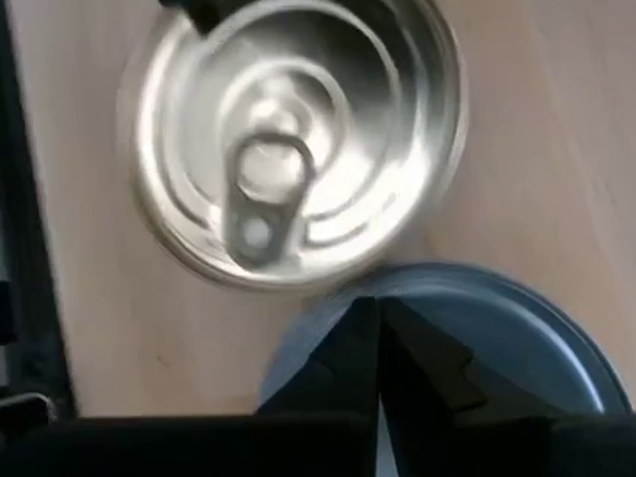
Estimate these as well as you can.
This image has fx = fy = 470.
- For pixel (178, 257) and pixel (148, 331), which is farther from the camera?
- Pixel (148, 331).
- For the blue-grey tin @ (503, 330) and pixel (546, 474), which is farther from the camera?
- The blue-grey tin @ (503, 330).
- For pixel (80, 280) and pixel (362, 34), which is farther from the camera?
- Pixel (80, 280).
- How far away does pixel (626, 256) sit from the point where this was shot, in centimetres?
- I'd estimate 12.4 cm.
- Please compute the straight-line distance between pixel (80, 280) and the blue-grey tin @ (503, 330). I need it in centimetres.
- I get 14.9 cm.
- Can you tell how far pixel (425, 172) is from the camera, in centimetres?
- Around 10.8 cm.
